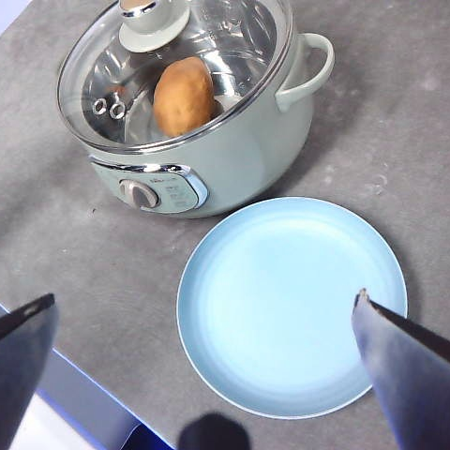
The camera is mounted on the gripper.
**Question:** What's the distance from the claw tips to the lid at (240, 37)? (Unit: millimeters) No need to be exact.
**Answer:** 402

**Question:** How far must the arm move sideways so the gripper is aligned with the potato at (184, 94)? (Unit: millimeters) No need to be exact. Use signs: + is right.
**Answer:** -22

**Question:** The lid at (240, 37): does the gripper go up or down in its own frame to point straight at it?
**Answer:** up

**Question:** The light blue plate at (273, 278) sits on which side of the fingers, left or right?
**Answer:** right

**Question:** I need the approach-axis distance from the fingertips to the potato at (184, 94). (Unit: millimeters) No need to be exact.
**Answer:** 327

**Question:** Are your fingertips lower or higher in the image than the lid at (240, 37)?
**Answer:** lower

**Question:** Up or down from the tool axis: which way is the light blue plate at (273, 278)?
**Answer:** down

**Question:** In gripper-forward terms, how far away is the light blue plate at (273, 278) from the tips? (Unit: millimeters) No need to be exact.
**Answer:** 244

